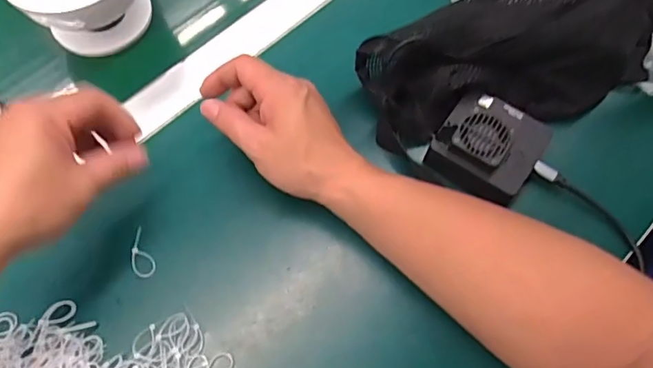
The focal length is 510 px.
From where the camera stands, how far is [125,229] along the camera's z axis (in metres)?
0.404

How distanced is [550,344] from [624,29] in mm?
256

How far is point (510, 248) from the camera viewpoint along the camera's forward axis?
32.8cm

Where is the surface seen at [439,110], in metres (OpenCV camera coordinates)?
(0.090, -0.059, 0.409)

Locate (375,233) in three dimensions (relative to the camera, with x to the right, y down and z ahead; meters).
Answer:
(0.035, 0.035, 0.367)

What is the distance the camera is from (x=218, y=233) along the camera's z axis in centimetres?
40.6

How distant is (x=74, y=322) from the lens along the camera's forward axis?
375 millimetres

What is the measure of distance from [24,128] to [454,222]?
0.878 feet

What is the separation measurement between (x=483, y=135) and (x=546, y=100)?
8.2 centimetres

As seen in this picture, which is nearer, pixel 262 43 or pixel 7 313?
pixel 7 313

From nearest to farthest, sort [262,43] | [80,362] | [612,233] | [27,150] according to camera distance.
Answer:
[27,150] → [80,362] → [612,233] → [262,43]

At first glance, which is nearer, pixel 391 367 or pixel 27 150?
pixel 27 150

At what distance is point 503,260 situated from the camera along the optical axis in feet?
1.084

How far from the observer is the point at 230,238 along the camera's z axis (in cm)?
40.5

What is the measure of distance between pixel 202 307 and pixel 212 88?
0.168m

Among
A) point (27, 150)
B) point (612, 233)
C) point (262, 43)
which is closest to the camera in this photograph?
point (27, 150)

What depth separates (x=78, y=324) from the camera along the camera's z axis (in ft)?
1.227

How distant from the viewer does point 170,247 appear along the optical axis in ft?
1.312

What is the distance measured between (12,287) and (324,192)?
0.248 metres

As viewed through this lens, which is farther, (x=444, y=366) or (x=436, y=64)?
(x=436, y=64)

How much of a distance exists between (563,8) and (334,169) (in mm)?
205

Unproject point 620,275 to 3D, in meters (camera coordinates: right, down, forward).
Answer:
(0.183, 0.057, 0.320)

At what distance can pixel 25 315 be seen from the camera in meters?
0.380
